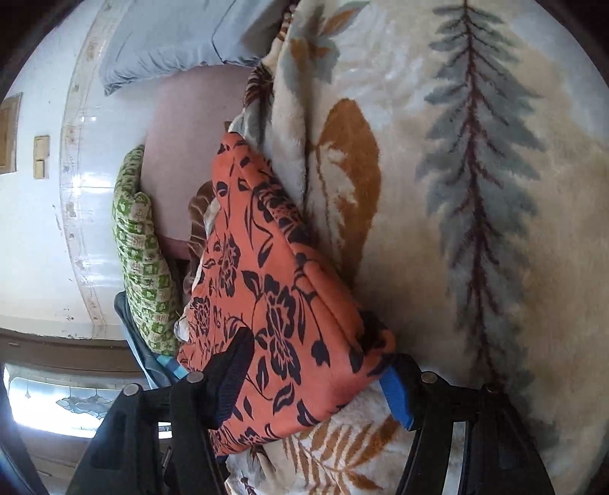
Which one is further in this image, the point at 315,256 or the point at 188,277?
the point at 188,277

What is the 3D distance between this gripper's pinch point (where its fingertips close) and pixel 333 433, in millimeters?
79

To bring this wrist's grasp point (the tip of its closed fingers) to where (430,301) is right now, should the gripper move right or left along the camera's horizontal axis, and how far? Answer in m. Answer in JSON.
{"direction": "right", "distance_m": 0.052}

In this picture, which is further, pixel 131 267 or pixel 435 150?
pixel 131 267

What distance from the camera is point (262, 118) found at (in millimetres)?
231

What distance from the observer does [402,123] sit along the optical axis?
10.1 centimetres

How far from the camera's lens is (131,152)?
50.7 centimetres

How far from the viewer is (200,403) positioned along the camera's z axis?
65 mm

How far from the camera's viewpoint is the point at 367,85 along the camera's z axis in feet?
0.39

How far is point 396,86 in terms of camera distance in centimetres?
10.1

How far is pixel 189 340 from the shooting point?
1.459ft

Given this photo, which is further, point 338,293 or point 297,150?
point 297,150

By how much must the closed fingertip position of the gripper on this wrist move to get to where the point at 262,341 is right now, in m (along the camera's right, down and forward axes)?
(-0.035, 0.018, 0.035)

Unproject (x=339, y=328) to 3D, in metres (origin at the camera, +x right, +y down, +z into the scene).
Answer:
(0.013, 0.025, 0.093)

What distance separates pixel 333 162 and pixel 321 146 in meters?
0.02

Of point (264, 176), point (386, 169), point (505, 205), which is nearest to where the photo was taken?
point (505, 205)

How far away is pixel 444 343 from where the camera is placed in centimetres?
8.3

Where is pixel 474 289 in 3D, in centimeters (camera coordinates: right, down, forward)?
(6.4, 0.8, 7.3)

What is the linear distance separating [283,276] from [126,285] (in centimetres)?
66.9

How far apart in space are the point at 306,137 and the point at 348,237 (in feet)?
0.32

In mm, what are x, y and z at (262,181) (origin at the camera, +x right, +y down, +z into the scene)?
(-33, -61, 156)

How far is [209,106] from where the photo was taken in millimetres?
344

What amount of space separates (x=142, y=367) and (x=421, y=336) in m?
0.83

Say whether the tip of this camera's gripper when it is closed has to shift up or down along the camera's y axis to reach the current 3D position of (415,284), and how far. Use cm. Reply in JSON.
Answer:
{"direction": "up", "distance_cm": 2.9}

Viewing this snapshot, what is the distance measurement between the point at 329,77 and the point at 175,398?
0.757ft

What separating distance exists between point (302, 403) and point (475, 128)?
0.549ft

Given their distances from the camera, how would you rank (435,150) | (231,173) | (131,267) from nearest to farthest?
(435,150) < (231,173) < (131,267)
